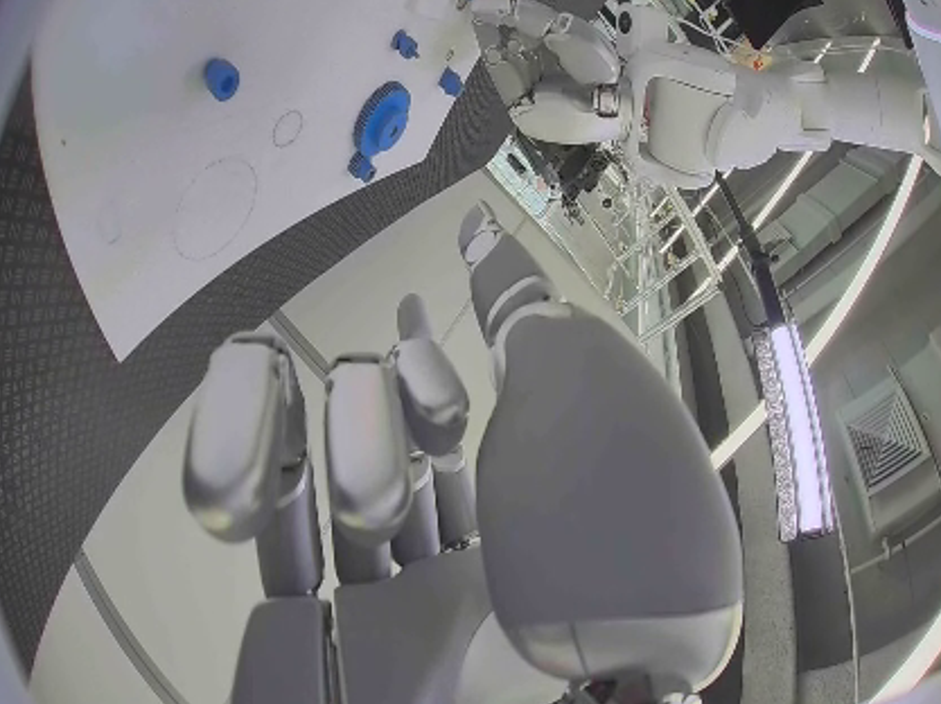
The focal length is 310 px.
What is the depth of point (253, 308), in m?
0.26
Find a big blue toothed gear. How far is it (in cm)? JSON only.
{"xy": [382, 120], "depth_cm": 22.4}
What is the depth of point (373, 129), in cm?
22.4
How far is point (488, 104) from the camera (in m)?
0.45
